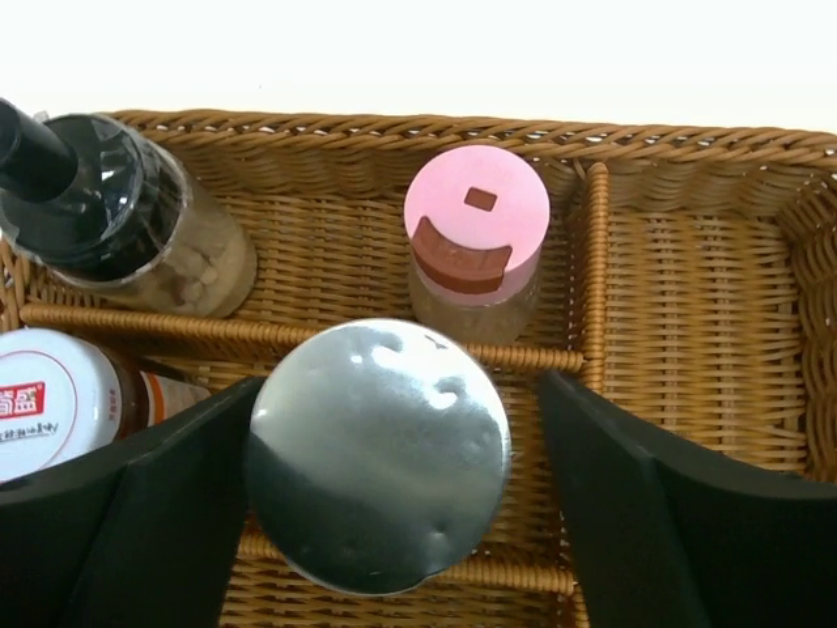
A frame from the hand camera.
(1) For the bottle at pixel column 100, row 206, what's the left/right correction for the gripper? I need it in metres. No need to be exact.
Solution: 0.10 m to the left to line up with the bottle at pixel column 100, row 206.
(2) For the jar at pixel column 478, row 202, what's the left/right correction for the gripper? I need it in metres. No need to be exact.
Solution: 0.02 m to the right to line up with the jar at pixel column 478, row 202.
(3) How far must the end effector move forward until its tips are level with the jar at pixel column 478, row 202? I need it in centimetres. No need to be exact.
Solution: 5 cm.
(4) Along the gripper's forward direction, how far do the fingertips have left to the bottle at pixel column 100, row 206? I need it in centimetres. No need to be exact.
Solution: About 6 cm, forward only.
